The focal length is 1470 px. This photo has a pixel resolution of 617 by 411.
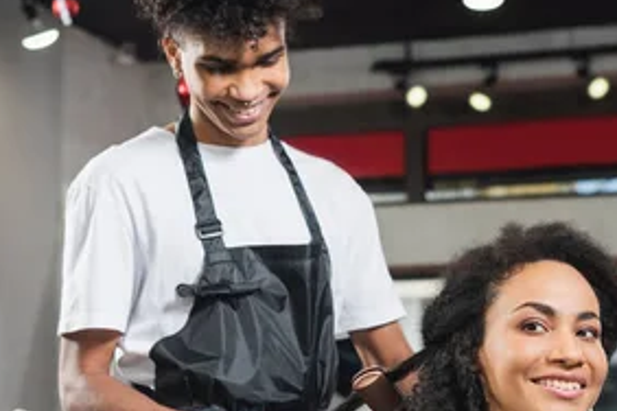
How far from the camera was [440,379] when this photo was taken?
5.69ft

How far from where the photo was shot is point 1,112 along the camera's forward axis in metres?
2.09

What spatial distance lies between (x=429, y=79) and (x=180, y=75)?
1.05ft

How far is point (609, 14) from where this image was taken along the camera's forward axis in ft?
6.31

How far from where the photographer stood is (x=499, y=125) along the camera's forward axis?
1941 mm

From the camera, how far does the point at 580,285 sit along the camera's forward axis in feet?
5.68

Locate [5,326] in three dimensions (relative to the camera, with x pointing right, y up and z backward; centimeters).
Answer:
(-41, -16, -195)

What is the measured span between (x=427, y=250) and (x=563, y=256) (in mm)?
170

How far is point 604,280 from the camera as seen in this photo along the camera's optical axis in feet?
5.72

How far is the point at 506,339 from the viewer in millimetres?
1712

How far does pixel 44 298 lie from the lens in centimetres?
192

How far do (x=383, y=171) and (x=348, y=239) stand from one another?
102 mm

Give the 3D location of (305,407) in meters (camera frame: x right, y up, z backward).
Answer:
(0.00, -0.25, -1.78)

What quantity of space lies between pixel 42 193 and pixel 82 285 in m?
0.18

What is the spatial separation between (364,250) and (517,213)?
19 cm

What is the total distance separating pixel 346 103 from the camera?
1881 millimetres

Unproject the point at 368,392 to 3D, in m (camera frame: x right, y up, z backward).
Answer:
(0.07, -0.23, -1.78)

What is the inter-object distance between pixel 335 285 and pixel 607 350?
1.12 ft
